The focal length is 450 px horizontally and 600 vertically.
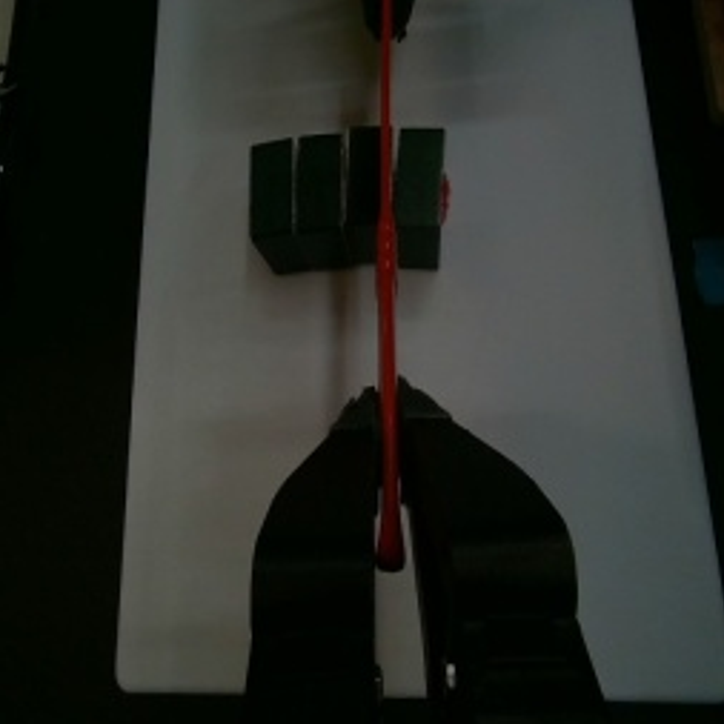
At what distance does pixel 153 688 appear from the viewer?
0.218m

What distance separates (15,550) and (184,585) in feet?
0.355

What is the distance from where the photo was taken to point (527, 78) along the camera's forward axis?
25.5cm

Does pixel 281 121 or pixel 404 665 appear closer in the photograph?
pixel 404 665

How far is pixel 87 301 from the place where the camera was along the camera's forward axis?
0.271m

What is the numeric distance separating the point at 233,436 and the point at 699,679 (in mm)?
227

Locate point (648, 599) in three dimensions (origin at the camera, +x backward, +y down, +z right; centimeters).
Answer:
(-19.6, 7.8, 12.6)

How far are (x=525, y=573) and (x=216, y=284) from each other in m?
0.222

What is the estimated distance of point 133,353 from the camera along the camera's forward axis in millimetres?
257

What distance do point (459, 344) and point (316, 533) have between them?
167 millimetres

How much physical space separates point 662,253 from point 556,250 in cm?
5.2

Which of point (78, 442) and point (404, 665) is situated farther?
point (78, 442)

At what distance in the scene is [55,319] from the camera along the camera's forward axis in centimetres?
27.4

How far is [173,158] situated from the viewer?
0.278 meters

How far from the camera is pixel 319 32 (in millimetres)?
275

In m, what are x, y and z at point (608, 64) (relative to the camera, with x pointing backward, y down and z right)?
(-0.250, -0.125, 0.138)

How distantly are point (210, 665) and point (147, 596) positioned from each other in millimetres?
43

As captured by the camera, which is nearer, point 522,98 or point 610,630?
point 610,630

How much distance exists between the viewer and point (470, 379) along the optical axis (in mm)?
225

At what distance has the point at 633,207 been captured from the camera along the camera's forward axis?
0.763 ft

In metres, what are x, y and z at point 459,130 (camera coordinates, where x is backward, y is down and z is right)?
(-0.254, -0.098, 0.055)
